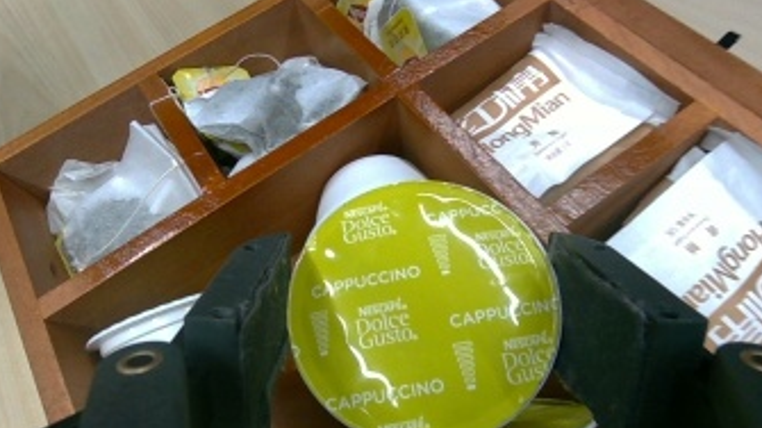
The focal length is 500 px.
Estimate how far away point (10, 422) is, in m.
0.174
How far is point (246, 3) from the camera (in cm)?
25.6
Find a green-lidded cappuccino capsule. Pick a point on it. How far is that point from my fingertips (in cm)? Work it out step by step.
Where the fingertips would meet: pixel (413, 262), depth ≈ 11.2 cm
Green-lidded cappuccino capsule: pixel (421, 313), depth ≈ 8.8 cm
Forward = object depth - fingertip depth = 8.8 - 11.2 = -2.4 cm
Right of the fingertips ≈ 0.0 cm
Down from the fingertips ≈ 0.8 cm
Distance = √(forward² + right² + down²) = √((-2.4)² + 0.0² + 0.8²) = 2.5 cm
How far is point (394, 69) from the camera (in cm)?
15.5
